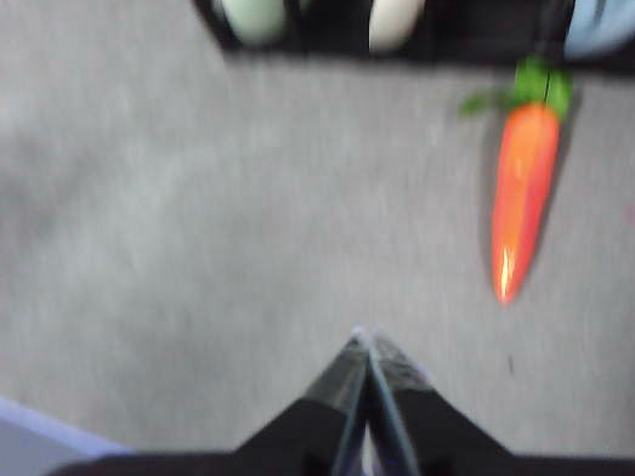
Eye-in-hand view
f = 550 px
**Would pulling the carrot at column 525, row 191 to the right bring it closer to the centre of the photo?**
No.

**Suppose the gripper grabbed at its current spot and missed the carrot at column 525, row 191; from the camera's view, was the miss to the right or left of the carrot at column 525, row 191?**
Left.

